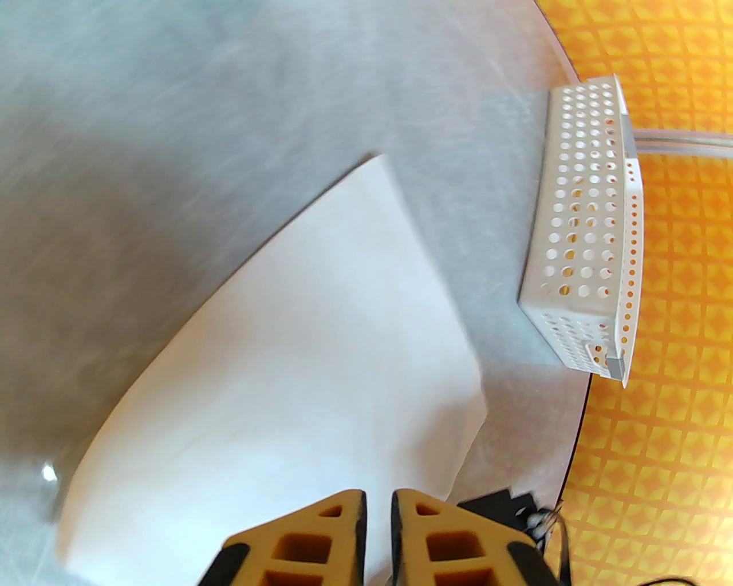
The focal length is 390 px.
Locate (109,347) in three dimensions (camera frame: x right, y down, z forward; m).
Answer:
(-0.076, 0.012, 0.093)

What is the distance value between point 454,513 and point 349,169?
0.431ft

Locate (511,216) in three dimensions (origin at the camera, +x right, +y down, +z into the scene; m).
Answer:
(0.104, -0.065, 0.264)

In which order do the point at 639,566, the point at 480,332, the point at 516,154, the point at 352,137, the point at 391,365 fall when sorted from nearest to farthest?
the point at 352,137, the point at 391,365, the point at 480,332, the point at 516,154, the point at 639,566

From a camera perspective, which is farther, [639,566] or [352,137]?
[639,566]

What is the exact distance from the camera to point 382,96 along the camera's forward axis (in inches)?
6.33

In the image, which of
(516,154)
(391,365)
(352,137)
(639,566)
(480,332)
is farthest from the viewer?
(639,566)

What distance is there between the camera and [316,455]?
15.1cm

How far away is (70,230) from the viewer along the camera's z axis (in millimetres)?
80

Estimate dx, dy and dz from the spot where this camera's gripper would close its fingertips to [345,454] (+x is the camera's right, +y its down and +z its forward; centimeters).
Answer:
(-0.6, 2.1, 7.1)

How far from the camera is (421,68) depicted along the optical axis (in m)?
0.180

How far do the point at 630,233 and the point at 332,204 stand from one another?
0.443 metres

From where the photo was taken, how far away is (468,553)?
67 millimetres

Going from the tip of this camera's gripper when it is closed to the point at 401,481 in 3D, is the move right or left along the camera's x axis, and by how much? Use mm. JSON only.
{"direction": "right", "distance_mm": 23}

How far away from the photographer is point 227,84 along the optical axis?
0.108 m

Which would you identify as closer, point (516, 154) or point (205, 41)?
point (205, 41)

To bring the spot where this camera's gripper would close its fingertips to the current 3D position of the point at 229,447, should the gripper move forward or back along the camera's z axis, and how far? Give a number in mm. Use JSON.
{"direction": "forward", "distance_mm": 30}

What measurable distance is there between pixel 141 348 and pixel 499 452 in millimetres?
284

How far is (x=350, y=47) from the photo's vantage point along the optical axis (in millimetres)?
144

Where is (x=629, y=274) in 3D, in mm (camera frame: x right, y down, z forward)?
(323, -39, 392)

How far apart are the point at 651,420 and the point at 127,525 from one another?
0.720 metres

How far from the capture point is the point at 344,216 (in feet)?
0.498

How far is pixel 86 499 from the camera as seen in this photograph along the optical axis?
0.083 meters

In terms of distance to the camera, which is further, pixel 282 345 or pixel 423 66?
pixel 423 66

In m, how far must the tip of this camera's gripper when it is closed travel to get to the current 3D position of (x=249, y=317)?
0.064

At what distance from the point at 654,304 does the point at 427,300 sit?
0.586 metres

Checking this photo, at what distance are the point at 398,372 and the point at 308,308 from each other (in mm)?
63
